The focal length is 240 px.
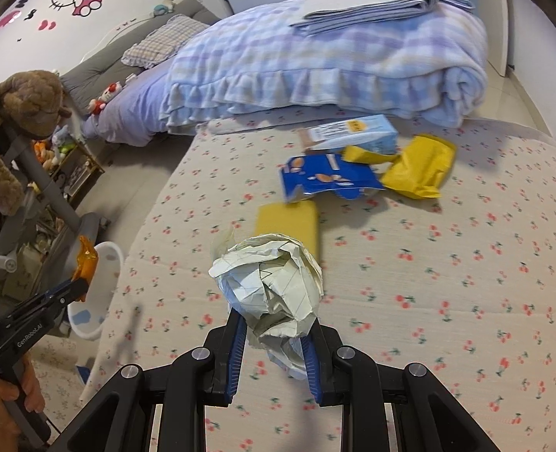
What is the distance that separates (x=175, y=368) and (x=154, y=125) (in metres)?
0.921

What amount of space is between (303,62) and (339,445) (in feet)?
1.434

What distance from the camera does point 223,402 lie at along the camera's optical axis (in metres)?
0.058

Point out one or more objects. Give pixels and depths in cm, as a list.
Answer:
- crumpled paper (270, 282): 9.5 cm

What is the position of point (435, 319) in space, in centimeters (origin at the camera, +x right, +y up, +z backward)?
(13.9, -7.8, -16.3)

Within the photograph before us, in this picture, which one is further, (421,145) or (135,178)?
(135,178)

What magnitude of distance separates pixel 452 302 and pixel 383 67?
0.277 metres

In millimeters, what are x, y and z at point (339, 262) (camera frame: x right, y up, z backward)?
(59, -34, -222)

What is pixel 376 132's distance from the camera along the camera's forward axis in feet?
0.840

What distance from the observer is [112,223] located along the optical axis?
0.951m

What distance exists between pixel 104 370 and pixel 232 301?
0.983 ft

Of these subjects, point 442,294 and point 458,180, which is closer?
point 442,294

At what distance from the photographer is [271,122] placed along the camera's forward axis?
0.373 m

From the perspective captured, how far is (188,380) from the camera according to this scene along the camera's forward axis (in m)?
0.057

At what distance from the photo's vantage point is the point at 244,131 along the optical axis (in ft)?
1.294

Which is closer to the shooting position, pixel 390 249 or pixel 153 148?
pixel 390 249

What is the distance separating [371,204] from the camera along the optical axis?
0.246m

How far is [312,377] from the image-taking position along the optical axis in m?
0.071
